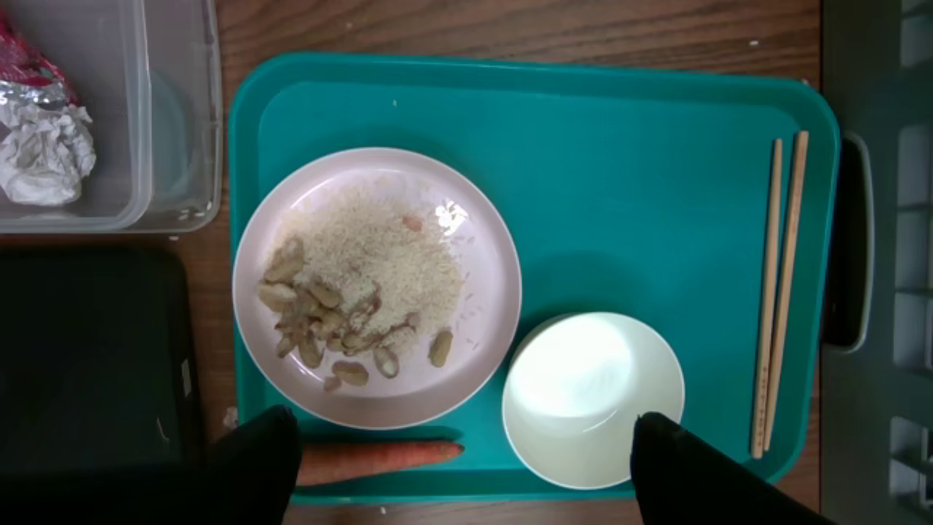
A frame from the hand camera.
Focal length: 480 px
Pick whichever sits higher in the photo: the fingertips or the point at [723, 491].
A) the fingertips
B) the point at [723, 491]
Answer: A
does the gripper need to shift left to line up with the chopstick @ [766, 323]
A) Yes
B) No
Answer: B
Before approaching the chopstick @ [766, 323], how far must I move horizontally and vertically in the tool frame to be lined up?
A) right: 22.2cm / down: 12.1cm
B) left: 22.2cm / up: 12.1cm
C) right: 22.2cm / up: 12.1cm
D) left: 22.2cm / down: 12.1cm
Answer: A
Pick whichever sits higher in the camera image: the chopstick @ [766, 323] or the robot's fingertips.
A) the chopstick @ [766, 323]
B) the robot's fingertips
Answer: A
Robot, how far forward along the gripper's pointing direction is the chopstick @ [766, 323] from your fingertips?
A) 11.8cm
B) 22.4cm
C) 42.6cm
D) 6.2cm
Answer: B
